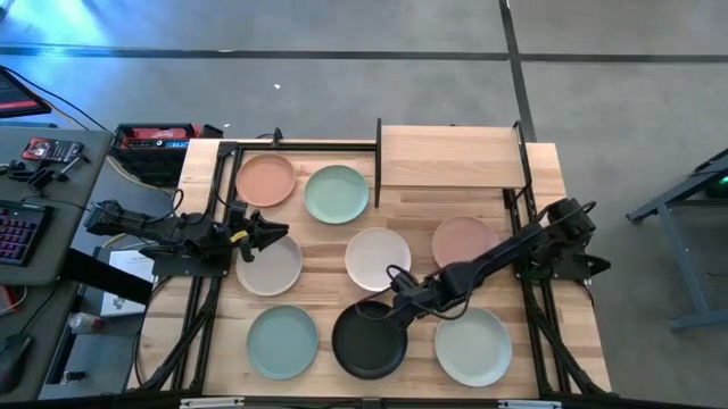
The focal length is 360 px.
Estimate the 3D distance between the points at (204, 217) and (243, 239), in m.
0.097
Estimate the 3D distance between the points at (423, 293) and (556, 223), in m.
0.292
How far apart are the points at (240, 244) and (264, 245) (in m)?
0.081
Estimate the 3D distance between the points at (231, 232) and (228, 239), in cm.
2.0
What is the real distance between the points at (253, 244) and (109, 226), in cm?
37.4
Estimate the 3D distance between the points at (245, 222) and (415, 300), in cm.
44.6
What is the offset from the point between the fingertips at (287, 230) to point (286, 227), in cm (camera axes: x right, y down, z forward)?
-0.5, -0.5, 1.0
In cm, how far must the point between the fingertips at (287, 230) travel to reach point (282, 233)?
2.0
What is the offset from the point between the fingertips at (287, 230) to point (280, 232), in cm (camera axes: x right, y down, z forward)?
-1.2, 0.4, -2.1
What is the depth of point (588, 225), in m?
0.655
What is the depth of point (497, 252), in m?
0.697
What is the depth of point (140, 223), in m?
0.859
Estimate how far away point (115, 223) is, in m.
0.858
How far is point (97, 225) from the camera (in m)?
0.877
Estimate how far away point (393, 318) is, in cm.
82.7
